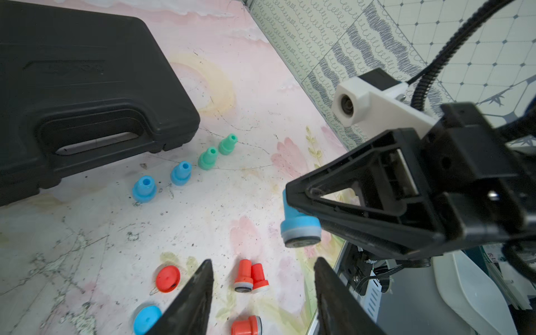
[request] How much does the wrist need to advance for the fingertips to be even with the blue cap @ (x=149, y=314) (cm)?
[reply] 5.1 centimetres
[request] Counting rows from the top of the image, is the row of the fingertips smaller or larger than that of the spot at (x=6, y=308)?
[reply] smaller
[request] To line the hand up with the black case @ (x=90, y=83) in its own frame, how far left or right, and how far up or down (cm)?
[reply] 19.3 centimetres left, 6.8 centimetres up
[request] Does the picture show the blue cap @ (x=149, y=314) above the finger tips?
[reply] no
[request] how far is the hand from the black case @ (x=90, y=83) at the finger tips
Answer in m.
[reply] 0.260 metres
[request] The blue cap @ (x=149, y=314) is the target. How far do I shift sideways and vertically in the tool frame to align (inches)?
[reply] 4.9 inches left, 5.6 inches down
